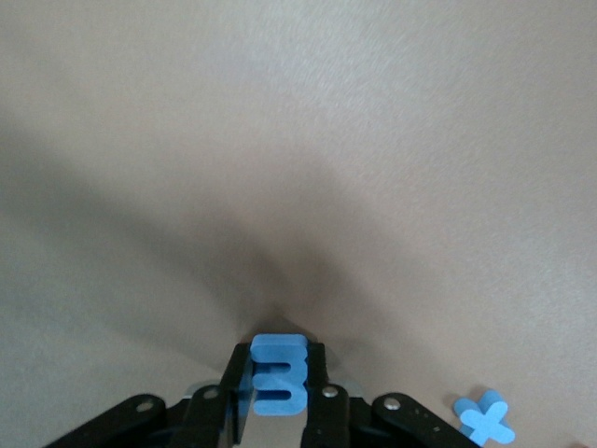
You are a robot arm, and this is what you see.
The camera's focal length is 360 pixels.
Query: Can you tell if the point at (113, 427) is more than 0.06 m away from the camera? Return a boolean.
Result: True
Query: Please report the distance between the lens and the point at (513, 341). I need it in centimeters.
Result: 15.9
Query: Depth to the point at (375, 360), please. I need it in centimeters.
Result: 15.9
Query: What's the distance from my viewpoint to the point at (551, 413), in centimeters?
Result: 16.9
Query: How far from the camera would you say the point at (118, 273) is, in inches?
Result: 5.8
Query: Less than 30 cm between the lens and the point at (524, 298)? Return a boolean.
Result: True
